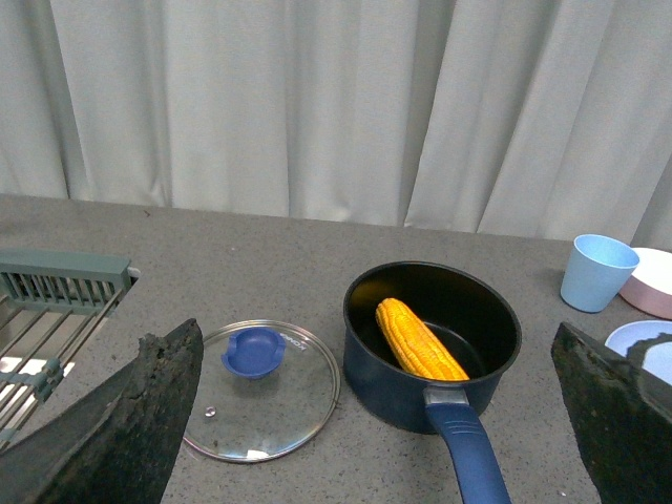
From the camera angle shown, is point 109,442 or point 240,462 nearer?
point 109,442

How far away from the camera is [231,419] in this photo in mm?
389

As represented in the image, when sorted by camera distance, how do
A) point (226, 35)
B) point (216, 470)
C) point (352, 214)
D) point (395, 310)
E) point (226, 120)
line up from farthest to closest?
point (352, 214)
point (226, 120)
point (226, 35)
point (395, 310)
point (216, 470)

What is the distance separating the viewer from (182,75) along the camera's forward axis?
1.975 ft

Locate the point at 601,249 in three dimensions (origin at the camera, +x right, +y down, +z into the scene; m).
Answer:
(0.357, -0.013, 0.559)

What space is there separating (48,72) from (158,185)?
8.74 inches

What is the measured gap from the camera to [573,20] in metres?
0.521

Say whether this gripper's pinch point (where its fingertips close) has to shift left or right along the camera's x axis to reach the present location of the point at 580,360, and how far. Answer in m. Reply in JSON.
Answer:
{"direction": "right", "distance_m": 0.041}

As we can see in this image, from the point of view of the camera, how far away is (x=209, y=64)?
59.1 centimetres

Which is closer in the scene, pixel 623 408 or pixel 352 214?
pixel 623 408

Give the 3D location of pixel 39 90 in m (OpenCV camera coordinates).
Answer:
(-0.456, -0.259, 0.639)

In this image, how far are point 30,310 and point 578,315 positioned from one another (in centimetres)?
76.9

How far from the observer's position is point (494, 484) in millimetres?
263

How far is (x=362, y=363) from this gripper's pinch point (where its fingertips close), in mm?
289

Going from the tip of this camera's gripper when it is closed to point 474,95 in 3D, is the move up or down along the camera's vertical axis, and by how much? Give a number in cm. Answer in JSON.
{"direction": "up", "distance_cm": 24.8}

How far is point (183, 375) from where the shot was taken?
8.6cm

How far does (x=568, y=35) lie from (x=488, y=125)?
0.474 feet

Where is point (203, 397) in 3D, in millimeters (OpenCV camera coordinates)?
(-129, 134, 406)

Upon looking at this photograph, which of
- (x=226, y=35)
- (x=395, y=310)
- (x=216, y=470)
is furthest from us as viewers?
(x=226, y=35)

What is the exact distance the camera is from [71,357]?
497 mm

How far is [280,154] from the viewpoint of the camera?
0.658m

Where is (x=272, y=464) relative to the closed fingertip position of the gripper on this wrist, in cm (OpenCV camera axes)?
(-6.5, 15.8, 25.6)

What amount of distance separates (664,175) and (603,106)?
0.566 feet

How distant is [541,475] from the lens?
0.362m

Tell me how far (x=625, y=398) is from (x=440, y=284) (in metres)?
0.408

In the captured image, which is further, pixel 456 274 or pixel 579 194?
pixel 579 194

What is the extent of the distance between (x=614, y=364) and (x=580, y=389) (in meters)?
0.011
